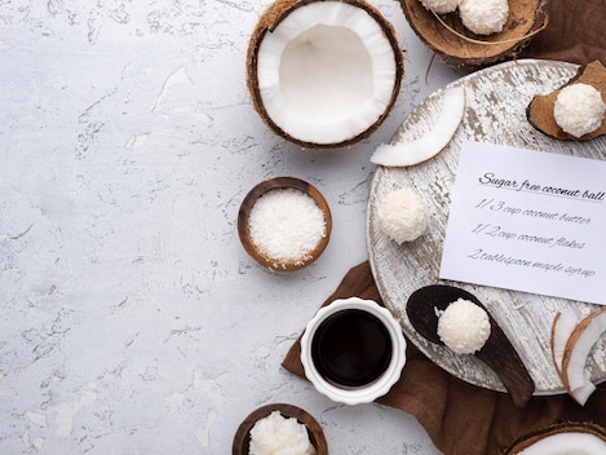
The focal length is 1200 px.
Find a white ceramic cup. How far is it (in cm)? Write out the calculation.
Location: (372, 385)
Endpoints: (353, 403), (357, 297)
Span in pixels = √((357 - 353)² + (403 - 297)²) = 106 px
Physical span ≈ 7.6 cm
Depth = focal length × physical span / span in pixels = 1200 × 7.6 / 106 = 86.0 cm
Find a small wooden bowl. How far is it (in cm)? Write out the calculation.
Location: (247, 212)
Endpoints: (278, 177), (287, 270)
Span in pixels = √((287 - 278)² + (270 - 177)²) = 93 px
Physical span ≈ 6.8 cm
Depth = focal length × physical span / span in pixels = 1200 × 6.8 / 93 = 87.7 cm
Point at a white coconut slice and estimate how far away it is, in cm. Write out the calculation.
Location: (429, 138)
Endpoints: (388, 166), (464, 104)
Span in pixels = √((464 - 388)² + (166 - 104)²) = 98 px
Physical span ≈ 7.1 cm
Depth = focal length × physical span / span in pixels = 1200 × 7.1 / 98 = 86.9 cm
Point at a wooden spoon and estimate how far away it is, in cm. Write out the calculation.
Location: (489, 350)
Endpoints: (415, 291), (534, 389)
Span in pixels = √((534 - 415)² + (389 - 291)²) = 154 px
Physical span ≈ 11.1 cm
Depth = focal length × physical span / span in pixels = 1200 × 11.1 / 154 = 86.5 cm
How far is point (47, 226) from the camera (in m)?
0.910
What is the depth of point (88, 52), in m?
0.913
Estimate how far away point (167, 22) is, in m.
0.910
